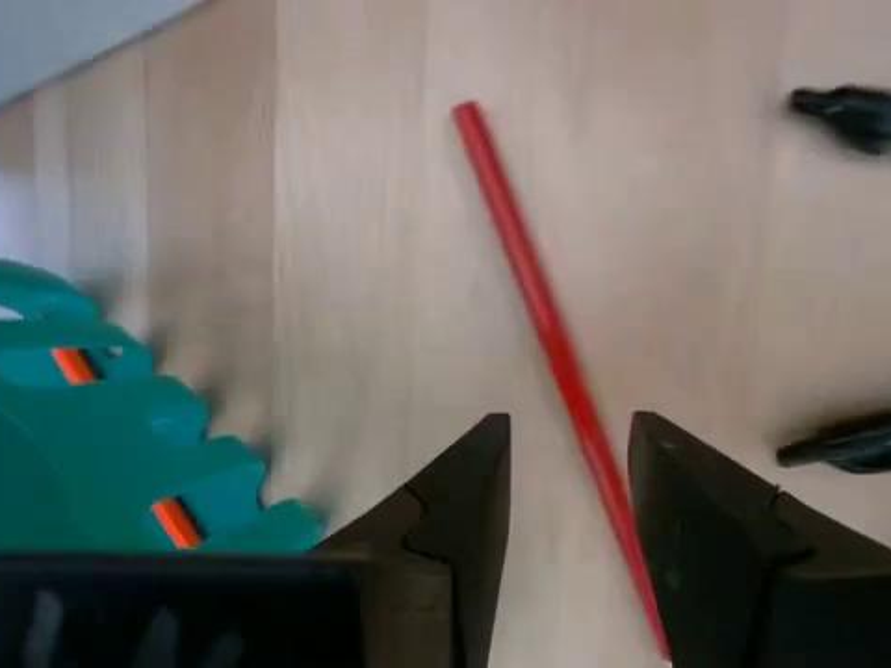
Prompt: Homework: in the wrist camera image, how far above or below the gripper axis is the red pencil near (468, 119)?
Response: 56 millimeters up

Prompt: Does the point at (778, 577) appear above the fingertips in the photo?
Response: no

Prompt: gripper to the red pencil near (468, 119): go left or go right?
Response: left

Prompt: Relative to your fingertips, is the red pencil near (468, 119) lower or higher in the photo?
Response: higher

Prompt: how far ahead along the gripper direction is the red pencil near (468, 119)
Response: about 77 millimeters

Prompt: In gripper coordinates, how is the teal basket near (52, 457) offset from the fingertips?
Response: 112 millimeters to the left / 14 millimeters down / 17 millimeters forward

